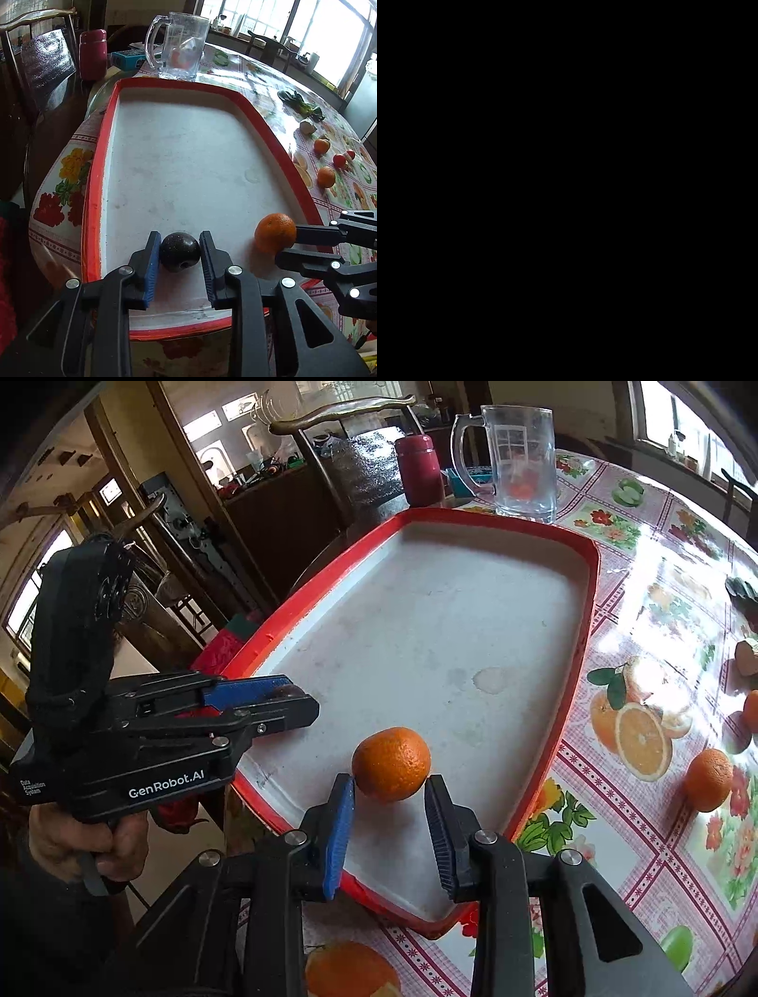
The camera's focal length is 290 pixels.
Q1. Figure out the depth difference between the point at (278, 568) and the closer orange located at (391, 763)
(Unit: m) Format: JSON
A1. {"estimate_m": 0.946}

Q2. how far away is the red-rimmed white tray located at (581, 647) from the point at (152, 610)
(Unit: m) Format: JSON
A2. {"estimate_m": 0.783}

Q3. distance from camera to the red-rimmed white tray located at (581, 647), in m? Format: JSON
A3. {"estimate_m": 0.137}

Q4. Between the point at (152, 610) and the point at (244, 680), what's closest to the camera? Format: JSON
A4. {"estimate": "point at (244, 680)"}

Q5. Please give distance of the orange located at (391, 763) from the point at (604, 730). (Unit: m) Format: JSON
A5. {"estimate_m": 0.121}

